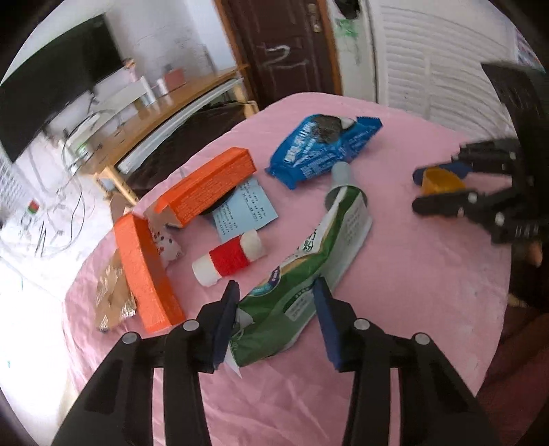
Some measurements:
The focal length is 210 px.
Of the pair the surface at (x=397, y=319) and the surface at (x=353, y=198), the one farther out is the surface at (x=353, y=198).
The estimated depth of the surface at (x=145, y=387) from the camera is 5 cm.
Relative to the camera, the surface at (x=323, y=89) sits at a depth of 145 cm.
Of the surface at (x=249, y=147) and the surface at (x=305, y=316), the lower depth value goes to the surface at (x=305, y=316).
